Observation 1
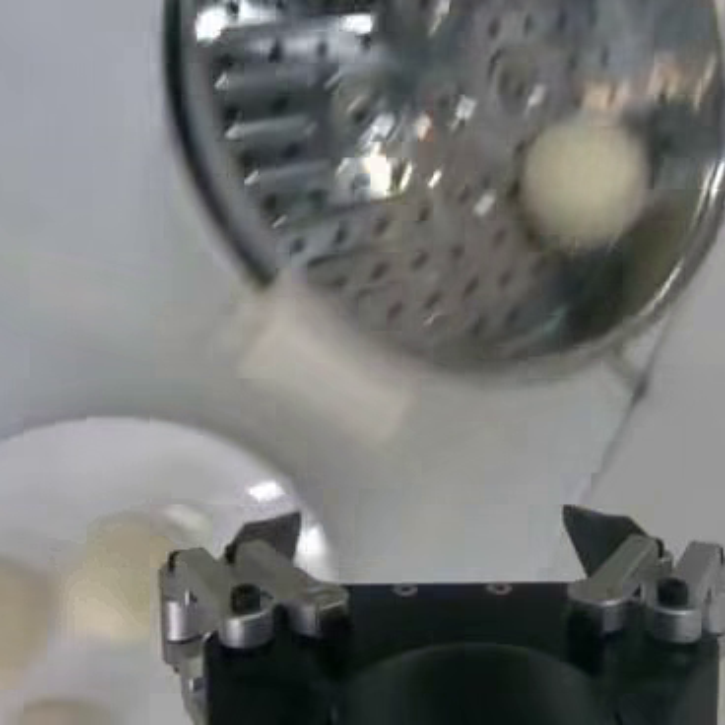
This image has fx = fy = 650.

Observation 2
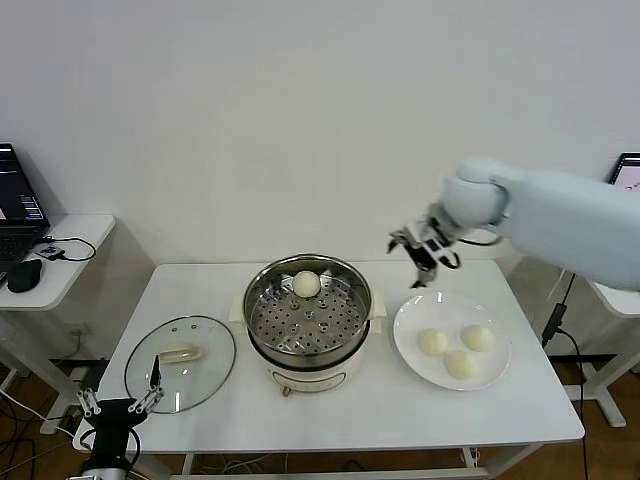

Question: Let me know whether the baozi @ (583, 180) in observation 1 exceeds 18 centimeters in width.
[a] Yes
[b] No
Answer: b

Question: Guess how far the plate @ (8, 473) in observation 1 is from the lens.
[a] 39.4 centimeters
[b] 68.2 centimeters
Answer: a

